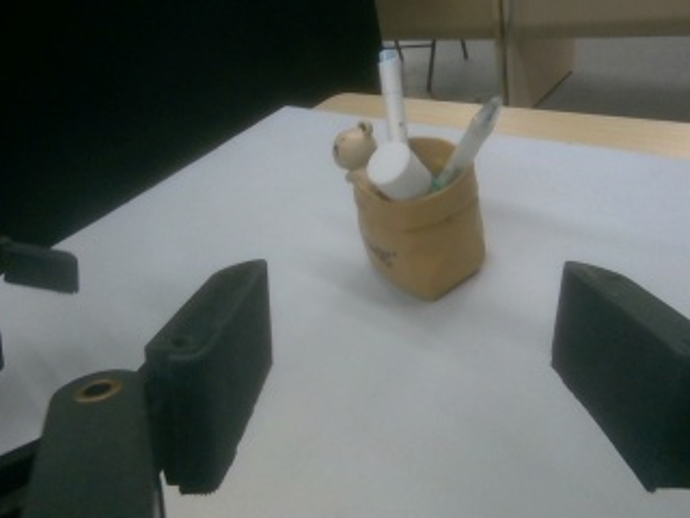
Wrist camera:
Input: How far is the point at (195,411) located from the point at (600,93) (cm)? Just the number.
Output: 213
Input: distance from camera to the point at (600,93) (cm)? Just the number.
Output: 180
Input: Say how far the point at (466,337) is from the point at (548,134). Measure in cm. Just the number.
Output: 29
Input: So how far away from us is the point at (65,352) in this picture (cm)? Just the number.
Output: 35
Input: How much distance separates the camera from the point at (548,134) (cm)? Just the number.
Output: 46
